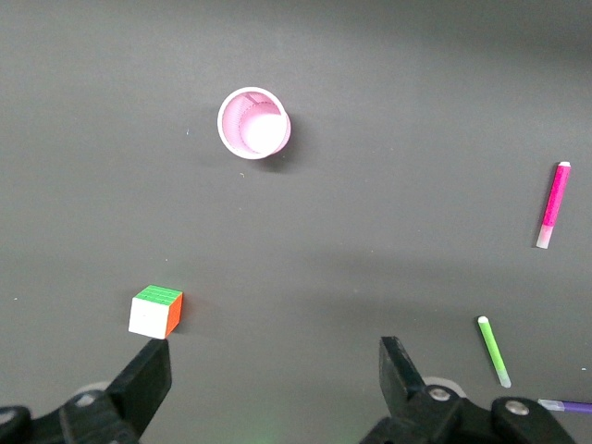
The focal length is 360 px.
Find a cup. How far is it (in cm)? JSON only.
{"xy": [253, 120], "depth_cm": 55.4}
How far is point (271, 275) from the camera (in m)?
0.602
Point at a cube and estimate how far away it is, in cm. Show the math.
Position in the image: (154, 314)
Edge pixels: (132, 307), (180, 316)
Apparent size = sqrt((180 - 132)^2 + (316 - 307)^2) = 49 px
True size ≈ 7.9 cm
Depth = focal length * true size / apparent size = 360 * 7.9 / 49 = 58.0 cm
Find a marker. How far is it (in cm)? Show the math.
Position in the image: (561, 175)
Edge pixels: (542, 248), (565, 162)
Apparent size = sqrt((565 - 542)^2 + (248 - 162)^2) = 89 px
True size ≈ 13.3 cm
Depth = focal length * true size / apparent size = 360 * 13.3 / 89 = 53.8 cm
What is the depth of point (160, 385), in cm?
14.2
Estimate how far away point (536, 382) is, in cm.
60.3
